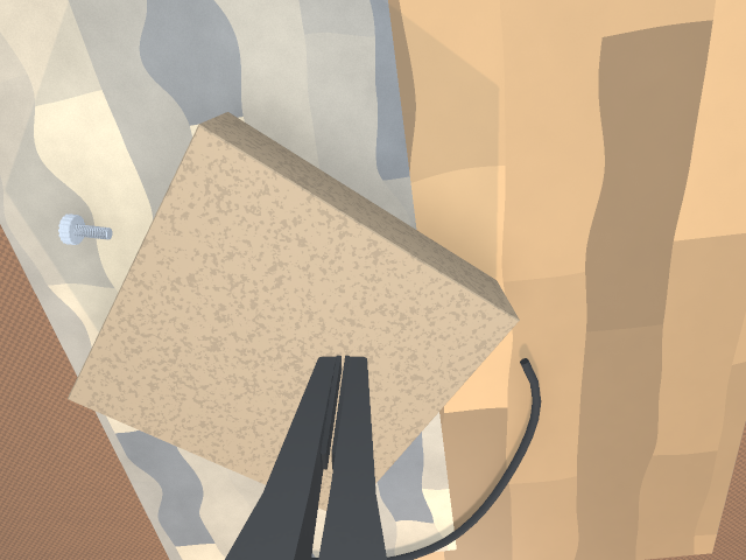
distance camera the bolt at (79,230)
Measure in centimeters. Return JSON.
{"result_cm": 30.6}
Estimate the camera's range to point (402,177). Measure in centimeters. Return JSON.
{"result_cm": 30.8}
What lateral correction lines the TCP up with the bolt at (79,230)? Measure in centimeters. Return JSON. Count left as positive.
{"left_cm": 18.3}
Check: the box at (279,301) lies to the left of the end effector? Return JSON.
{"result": true}
